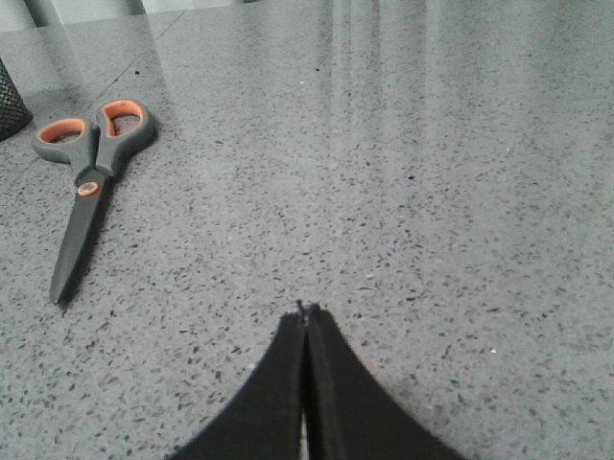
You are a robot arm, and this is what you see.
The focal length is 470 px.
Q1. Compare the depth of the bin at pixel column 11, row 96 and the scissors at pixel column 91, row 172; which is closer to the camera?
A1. the scissors

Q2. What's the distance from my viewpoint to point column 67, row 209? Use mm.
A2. 260 millimetres

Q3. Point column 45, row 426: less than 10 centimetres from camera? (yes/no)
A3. no

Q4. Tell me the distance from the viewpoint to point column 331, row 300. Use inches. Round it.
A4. 7 inches

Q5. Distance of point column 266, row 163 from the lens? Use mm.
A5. 272 millimetres

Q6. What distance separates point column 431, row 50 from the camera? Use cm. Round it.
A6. 38 centimetres

